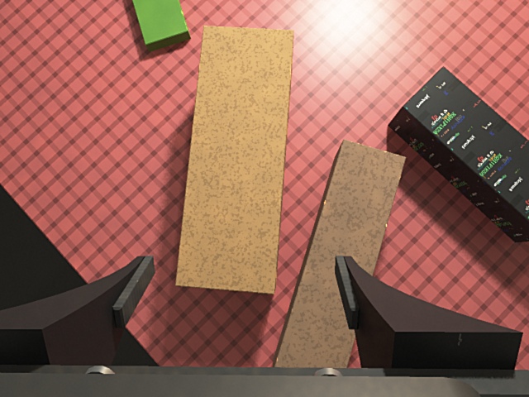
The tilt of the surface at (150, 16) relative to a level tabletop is 0°.
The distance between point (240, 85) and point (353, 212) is 17 cm.
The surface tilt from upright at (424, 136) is 0°.
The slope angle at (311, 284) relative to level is 0°.
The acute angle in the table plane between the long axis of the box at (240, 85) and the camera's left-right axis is 85°.
